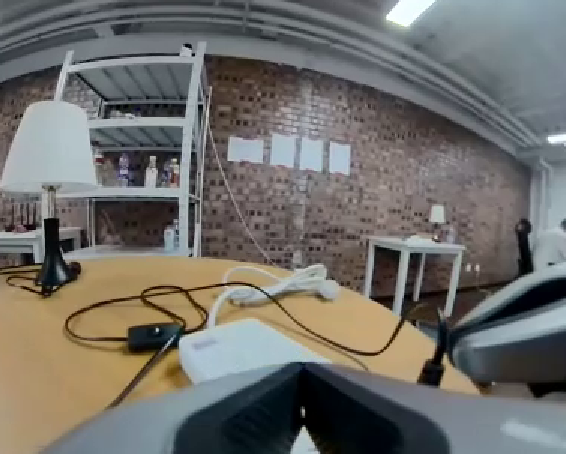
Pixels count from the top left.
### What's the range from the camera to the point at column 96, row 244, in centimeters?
152.1 centimeters or so.

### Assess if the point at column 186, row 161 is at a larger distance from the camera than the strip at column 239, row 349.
Yep

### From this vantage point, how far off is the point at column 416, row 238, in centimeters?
190.0 centimeters or so.

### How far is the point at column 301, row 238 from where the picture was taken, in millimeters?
It's about 1935 millimeters away.

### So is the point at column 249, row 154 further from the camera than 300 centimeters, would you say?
Nope

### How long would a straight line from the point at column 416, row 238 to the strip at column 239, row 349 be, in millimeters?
About 2151 millimeters apart.

